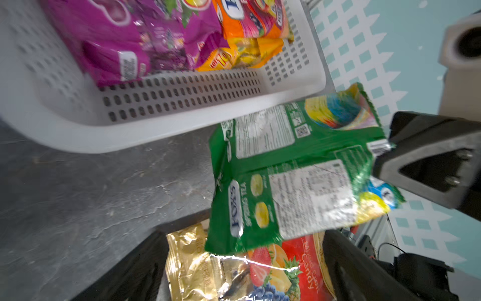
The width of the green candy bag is 15.3 centimetres.
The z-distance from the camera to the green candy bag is 15.3 centimetres.
